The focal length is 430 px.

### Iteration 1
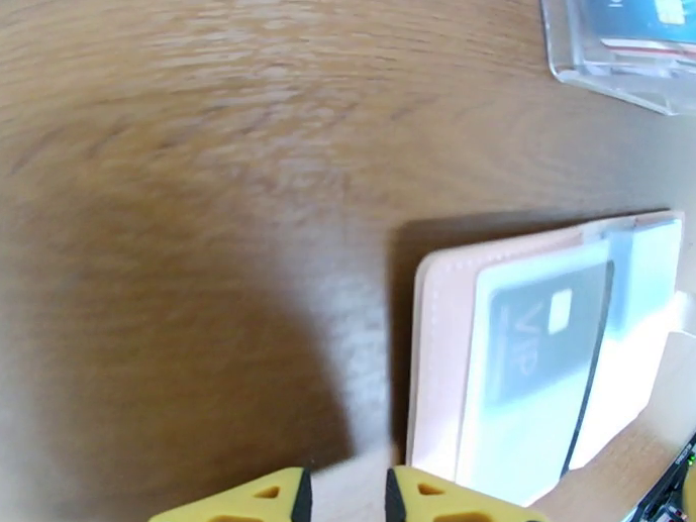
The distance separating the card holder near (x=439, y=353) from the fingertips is 0.033 metres.

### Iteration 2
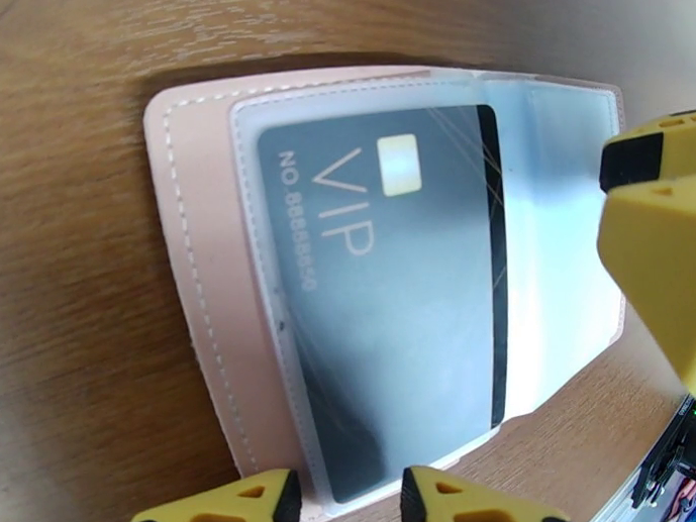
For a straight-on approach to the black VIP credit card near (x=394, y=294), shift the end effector 0.005 metres to the right and 0.039 metres up.
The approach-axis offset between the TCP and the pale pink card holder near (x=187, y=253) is 0.005 metres.

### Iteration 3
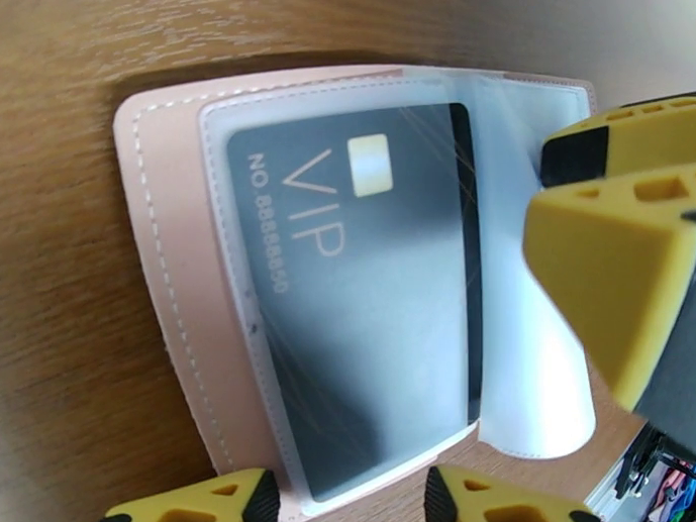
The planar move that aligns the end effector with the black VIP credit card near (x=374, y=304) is 0.002 metres to the right and 0.035 metres up.
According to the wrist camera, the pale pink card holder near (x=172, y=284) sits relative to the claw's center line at 0.049 metres up.
